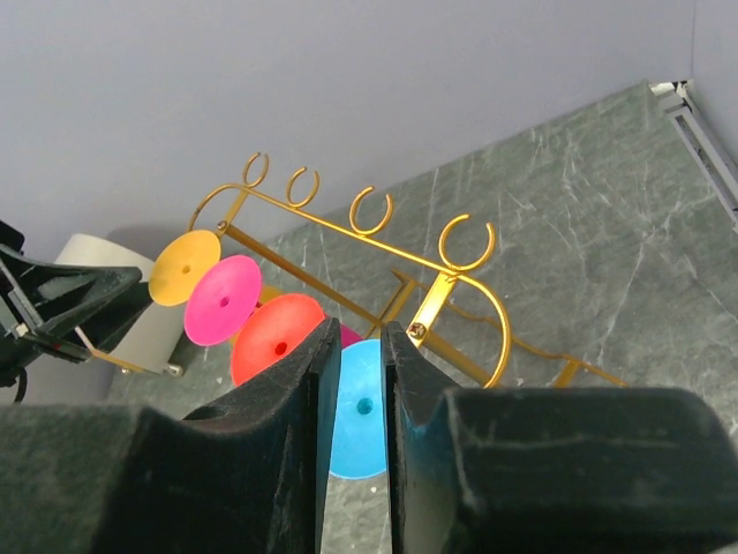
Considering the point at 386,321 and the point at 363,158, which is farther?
the point at 363,158

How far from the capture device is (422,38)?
574mm

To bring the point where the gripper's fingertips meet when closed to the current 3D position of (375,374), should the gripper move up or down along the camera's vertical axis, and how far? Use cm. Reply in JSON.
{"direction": "down", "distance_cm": 3.8}

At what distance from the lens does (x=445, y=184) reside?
74.4 cm

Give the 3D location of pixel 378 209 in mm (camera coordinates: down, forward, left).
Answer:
(-112, 791, -2)

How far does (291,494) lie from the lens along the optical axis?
6.9 cm

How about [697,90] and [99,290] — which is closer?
[99,290]

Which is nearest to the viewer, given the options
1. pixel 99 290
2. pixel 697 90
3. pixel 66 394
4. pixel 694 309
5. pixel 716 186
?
pixel 99 290

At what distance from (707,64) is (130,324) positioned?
0.725 meters

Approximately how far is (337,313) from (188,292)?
0.372 meters

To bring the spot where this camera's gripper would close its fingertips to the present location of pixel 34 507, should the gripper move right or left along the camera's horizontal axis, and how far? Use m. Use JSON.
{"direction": "left", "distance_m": 0.020}

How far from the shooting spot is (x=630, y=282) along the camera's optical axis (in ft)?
1.746

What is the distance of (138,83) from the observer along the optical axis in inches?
23.74

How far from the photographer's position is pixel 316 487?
9.3 cm

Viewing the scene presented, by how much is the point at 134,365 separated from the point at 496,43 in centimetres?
73.2

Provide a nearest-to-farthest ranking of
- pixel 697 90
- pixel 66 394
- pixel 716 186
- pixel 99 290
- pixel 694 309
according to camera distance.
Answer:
pixel 99 290
pixel 694 309
pixel 716 186
pixel 697 90
pixel 66 394

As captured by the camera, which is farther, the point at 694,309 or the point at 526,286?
the point at 526,286

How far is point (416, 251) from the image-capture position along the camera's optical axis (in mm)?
709

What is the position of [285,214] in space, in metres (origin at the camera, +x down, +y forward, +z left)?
(-0.111, 0.847, 0.172)

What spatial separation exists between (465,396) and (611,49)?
2.342ft

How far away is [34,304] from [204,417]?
0.377m

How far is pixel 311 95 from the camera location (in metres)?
0.636

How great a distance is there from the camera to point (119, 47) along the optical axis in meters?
0.559

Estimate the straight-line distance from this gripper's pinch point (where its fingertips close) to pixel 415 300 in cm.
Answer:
52.4

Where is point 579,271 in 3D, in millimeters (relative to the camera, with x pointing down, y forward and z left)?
(-2, 568, -254)

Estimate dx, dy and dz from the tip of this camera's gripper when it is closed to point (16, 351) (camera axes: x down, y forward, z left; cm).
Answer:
(4.3, 19.6, 27.5)

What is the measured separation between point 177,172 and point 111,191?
12.9cm
